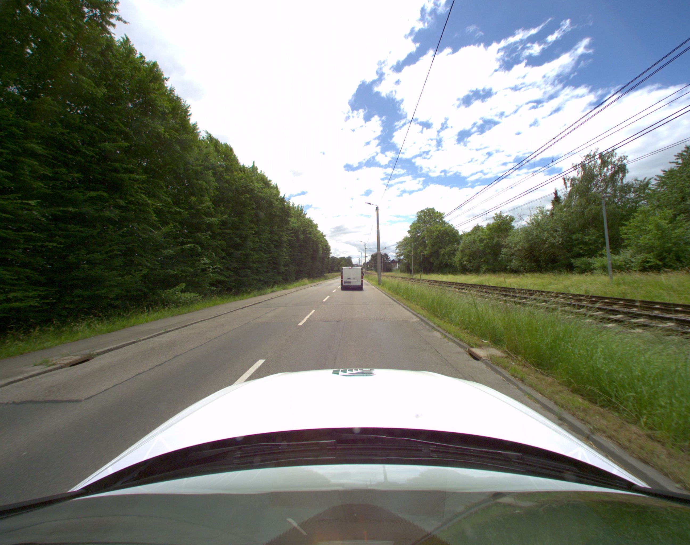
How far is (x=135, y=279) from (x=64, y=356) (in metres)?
6.20

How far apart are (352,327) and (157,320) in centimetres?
737

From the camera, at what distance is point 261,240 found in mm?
24695

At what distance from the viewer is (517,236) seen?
34906 millimetres

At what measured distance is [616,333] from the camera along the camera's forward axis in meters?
4.29

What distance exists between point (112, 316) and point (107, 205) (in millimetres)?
4338

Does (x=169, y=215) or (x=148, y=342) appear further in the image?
(x=169, y=215)

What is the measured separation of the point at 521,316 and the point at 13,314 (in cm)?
1278

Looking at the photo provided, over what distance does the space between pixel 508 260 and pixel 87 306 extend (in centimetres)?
4513

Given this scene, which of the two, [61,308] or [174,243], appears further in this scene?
[174,243]

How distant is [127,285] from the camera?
1062 cm

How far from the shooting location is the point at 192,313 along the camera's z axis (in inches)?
442

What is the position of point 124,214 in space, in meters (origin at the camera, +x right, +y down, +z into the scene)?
(-9.17, -2.28, 10.51)

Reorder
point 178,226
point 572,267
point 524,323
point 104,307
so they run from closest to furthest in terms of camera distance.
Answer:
point 524,323
point 104,307
point 178,226
point 572,267

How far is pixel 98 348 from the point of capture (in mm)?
5594

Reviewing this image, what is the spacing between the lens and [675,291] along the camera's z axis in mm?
12740

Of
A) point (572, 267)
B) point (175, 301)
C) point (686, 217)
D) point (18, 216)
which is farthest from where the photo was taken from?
point (572, 267)

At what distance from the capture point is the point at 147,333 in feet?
23.2

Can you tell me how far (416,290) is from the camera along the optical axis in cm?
1245

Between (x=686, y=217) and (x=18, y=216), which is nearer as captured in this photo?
(x=18, y=216)

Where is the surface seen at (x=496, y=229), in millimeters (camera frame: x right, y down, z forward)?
(23222, -6443, 40918)

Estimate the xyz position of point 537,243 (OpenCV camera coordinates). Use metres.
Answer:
(23.77, -3.50, 32.72)

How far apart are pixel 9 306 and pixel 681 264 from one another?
115 feet
